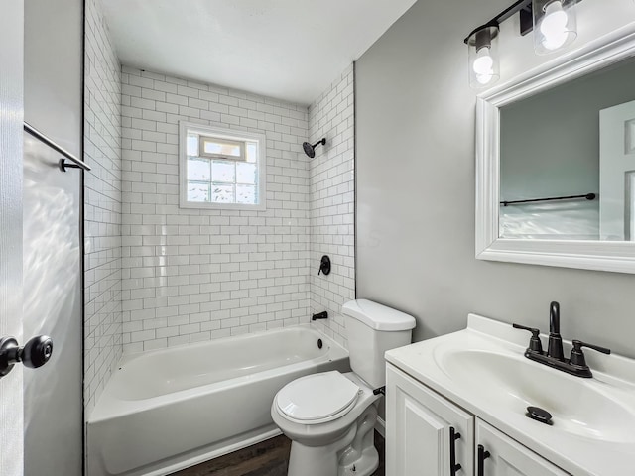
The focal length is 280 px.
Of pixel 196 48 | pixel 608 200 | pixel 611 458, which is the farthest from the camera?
pixel 196 48

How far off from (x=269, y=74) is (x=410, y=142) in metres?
1.39

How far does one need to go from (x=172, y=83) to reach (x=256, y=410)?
259 cm

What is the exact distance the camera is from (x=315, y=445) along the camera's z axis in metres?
1.36

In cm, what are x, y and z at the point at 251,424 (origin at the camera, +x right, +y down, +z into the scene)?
(-42, 119, 177)

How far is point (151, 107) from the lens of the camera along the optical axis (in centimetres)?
225

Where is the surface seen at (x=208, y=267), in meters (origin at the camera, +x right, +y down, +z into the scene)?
(-0.96, 0.26, 2.46)

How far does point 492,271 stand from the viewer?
1197 millimetres

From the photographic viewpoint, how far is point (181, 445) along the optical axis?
1.59 m

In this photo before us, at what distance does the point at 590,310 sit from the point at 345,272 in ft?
4.93

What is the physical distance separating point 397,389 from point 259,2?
2065 mm

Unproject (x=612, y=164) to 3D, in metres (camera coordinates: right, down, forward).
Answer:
(0.94, -0.24, 0.88)

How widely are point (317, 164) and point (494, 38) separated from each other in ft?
5.53

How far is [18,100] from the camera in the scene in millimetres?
540

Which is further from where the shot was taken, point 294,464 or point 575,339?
point 294,464

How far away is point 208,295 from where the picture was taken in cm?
246

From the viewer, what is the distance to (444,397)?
0.83 metres

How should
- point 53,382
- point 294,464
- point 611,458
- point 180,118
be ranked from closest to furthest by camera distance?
point 611,458
point 53,382
point 294,464
point 180,118

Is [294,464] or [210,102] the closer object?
[294,464]

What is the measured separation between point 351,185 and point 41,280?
5.92 ft

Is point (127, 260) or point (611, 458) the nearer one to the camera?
point (611, 458)

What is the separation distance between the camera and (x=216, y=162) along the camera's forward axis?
2.54m

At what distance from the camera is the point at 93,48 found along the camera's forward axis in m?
1.52
